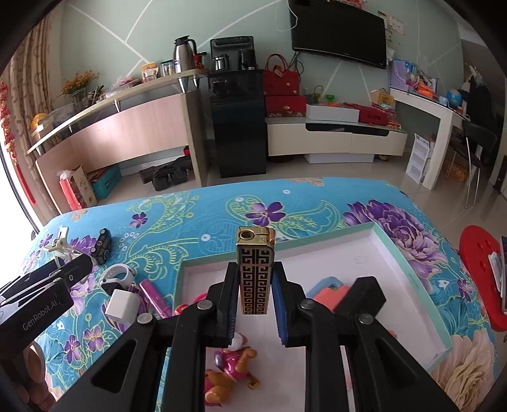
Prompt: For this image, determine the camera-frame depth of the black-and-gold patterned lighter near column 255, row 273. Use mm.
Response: 106 mm.

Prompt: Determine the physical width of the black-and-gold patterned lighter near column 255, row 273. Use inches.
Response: 0.7 in.

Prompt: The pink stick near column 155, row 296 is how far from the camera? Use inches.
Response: 8.7 in.

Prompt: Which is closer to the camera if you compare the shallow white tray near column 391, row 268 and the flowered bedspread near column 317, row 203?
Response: The shallow white tray.

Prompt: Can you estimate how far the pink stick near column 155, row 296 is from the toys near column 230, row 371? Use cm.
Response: 14.3 cm.

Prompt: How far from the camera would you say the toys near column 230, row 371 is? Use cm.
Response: 13.6 cm.

